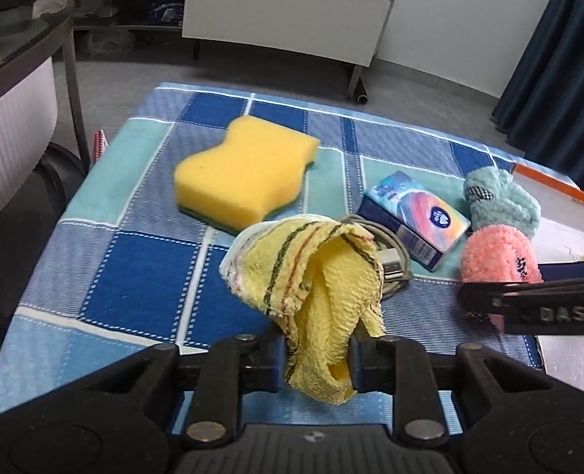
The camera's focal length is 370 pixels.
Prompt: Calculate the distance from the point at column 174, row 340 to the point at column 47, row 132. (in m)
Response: 0.409

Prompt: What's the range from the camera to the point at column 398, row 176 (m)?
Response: 0.254

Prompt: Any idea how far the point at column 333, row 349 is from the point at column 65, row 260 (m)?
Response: 0.160

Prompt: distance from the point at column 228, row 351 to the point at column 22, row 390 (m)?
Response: 0.126

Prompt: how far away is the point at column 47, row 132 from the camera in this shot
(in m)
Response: 0.408

